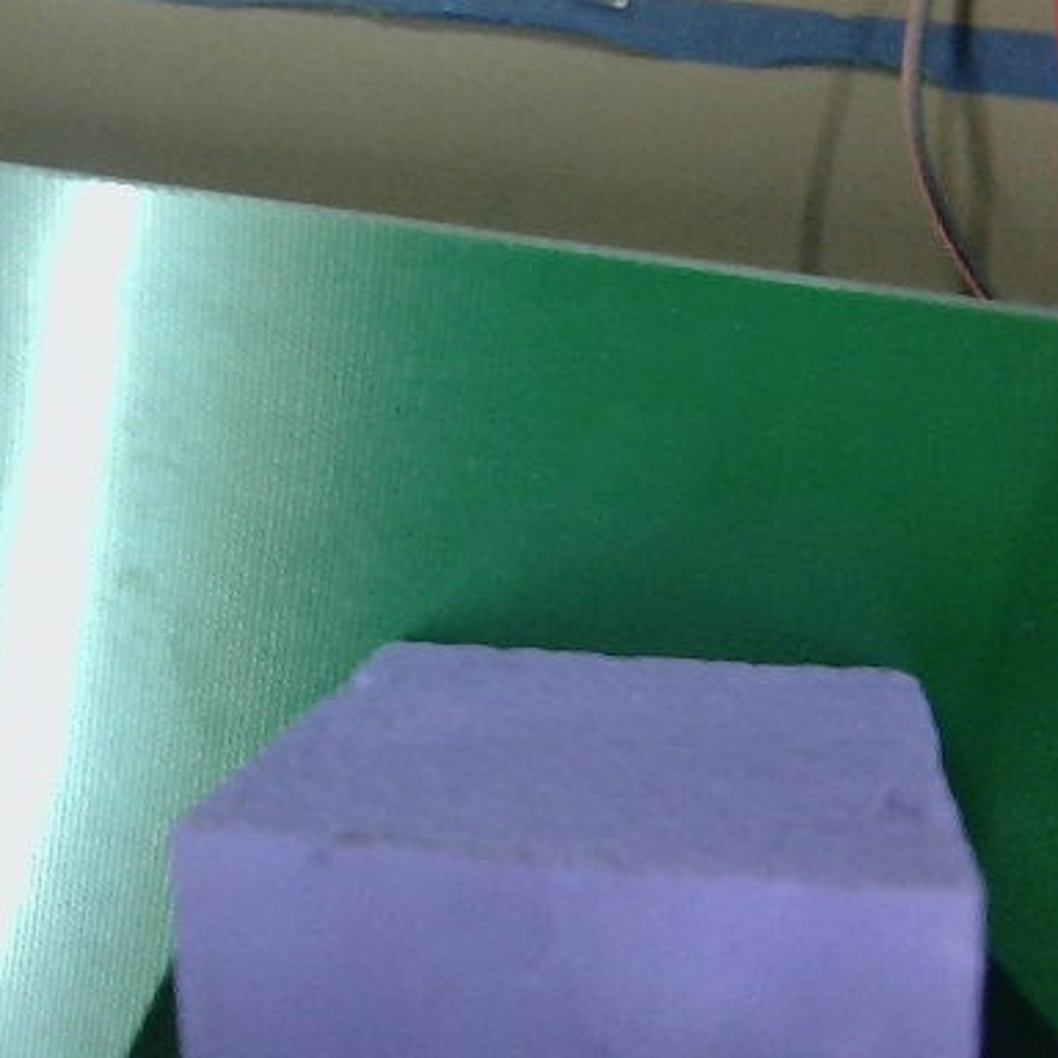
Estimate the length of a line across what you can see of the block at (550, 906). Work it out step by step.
Physical size ≈ 6.1 cm
Endpoints: (172, 906), (984, 906)
Size in the image = 984 - 172 = 812 px
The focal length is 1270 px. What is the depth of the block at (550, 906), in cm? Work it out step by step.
Distance = focal length * physical size / size in the image = 1270 * 6.1 / 812 = 9.5 cm
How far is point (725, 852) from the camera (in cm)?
9.7
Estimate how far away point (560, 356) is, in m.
0.145
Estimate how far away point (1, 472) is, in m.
0.161
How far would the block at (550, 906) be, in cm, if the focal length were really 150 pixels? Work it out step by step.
Distance = focal length * physical size / size in the image = 150 * 6.1 / 812 = 1.1 cm
